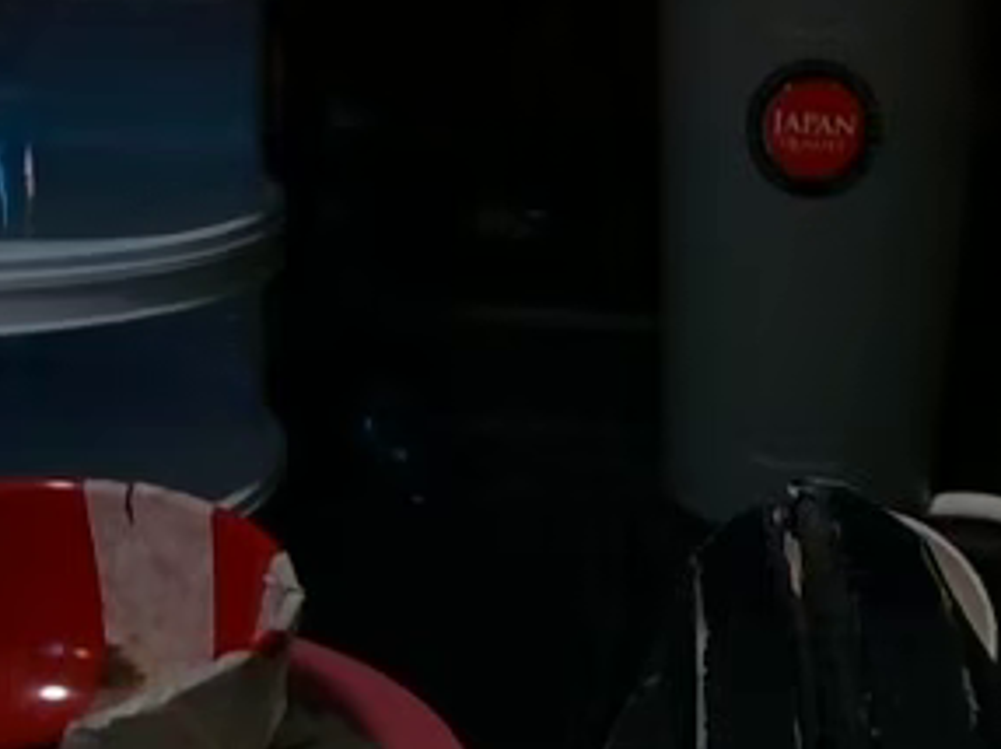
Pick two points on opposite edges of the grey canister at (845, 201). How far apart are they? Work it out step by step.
True size ≈ 10.9 cm
Edge pixels: (663, 201), (960, 201)
Size in pixels = 960 − 663 = 297 px
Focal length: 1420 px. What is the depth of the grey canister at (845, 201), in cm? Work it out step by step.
Depth = focal length × true size / size in pixels = 1420 × 10.9 / 297 = 52.1 cm
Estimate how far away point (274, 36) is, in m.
0.539
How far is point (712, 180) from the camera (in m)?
0.508
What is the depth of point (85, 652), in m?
0.353
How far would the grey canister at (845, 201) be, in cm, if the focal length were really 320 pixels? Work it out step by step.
Depth = focal length × true size / size in pixels = 320 × 10.9 / 297 = 11.7 cm
